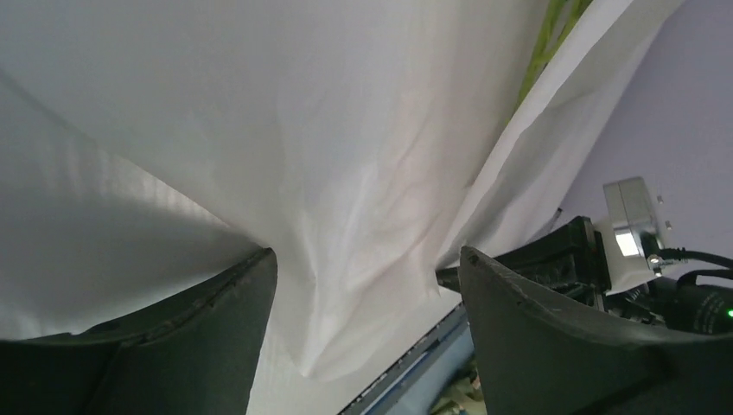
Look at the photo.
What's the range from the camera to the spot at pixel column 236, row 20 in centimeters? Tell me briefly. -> Roughly 9 centimetres from the viewpoint.
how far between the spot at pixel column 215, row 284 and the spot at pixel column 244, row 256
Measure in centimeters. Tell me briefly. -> Straight line: 3 centimetres.
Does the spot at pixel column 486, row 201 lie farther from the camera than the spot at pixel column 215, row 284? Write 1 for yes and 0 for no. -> 1
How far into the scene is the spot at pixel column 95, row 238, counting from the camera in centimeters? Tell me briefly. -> Estimated at 9 centimetres.
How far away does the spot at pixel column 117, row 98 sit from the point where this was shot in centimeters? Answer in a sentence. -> I'd say 8 centimetres.
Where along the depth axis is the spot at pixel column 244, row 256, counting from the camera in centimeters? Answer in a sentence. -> That's 14 centimetres.
